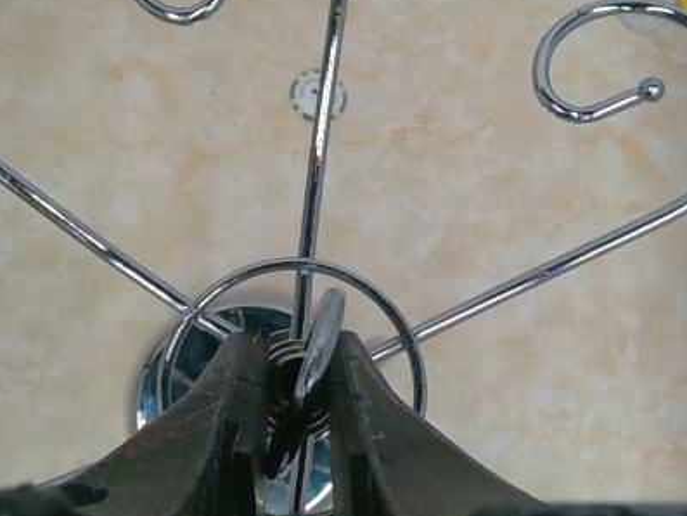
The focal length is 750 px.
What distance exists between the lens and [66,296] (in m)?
0.47

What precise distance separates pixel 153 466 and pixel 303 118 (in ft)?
1.52

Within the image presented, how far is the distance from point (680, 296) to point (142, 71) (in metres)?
0.42

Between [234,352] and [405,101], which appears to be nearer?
[234,352]

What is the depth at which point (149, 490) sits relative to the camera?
0.07 meters

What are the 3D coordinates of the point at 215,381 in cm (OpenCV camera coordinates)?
(-1.9, 1.8, 11.2)

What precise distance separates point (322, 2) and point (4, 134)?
245mm

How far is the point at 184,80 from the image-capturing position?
0.52 m

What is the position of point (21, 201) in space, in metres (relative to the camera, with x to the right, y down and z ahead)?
(-0.209, -0.036, 0.475)

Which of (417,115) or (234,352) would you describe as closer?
(234,352)

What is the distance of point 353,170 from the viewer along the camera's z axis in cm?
52.7

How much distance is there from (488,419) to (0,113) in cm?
38.3

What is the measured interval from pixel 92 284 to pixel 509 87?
335 mm

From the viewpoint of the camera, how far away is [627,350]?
53.6 centimetres

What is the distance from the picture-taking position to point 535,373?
51.7 cm

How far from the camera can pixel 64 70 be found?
50.2cm

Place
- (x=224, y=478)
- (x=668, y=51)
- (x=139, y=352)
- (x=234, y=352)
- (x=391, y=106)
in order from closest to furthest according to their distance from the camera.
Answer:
(x=224, y=478) < (x=234, y=352) < (x=139, y=352) < (x=391, y=106) < (x=668, y=51)

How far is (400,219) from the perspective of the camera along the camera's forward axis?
0.53 metres

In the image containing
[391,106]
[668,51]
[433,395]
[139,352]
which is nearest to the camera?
[139,352]

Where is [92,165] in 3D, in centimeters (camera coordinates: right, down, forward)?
(-16.7, -6.2, 49.1)

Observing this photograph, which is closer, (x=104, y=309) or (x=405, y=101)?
(x=104, y=309)

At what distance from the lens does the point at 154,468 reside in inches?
3.15

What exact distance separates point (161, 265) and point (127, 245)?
0.03 meters
